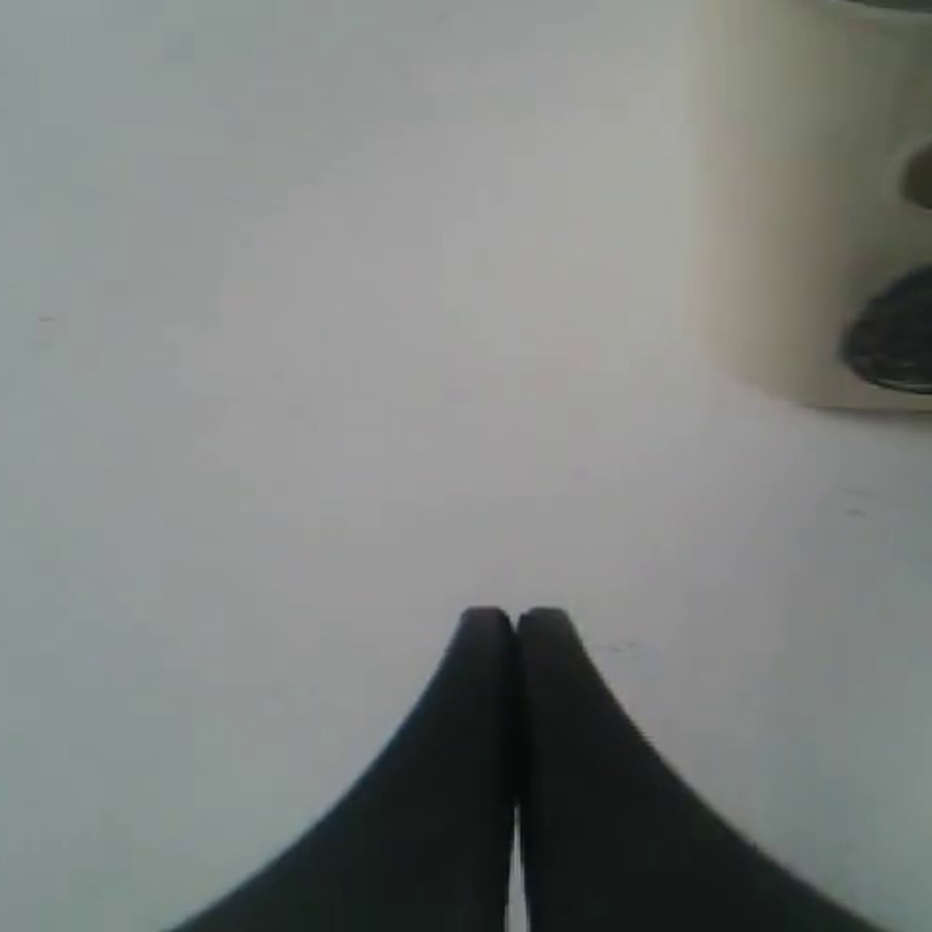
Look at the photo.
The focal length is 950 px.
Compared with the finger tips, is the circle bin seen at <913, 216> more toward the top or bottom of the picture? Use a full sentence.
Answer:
The circle bin seen at <913, 216> is nearer the top of the picture than the finger tips.
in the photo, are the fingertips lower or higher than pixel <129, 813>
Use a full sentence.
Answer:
In the photo, the fingertips appear higher than pixel <129, 813>.
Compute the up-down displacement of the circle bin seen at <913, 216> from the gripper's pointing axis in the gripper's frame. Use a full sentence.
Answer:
Measured in the wrist cam image, the circle bin seen at <913, 216>'s vertical distance from the end effector's aim line is 1.6 inches up.
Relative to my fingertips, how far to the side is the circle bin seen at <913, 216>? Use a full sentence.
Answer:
The left-right offset of the circle bin seen at <913, 216> with respect to the end effector is 3.3 inches right.
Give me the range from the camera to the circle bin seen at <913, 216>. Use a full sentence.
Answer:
The circle bin seen at <913, 216> has a depth from the camera of 7.9 inches.
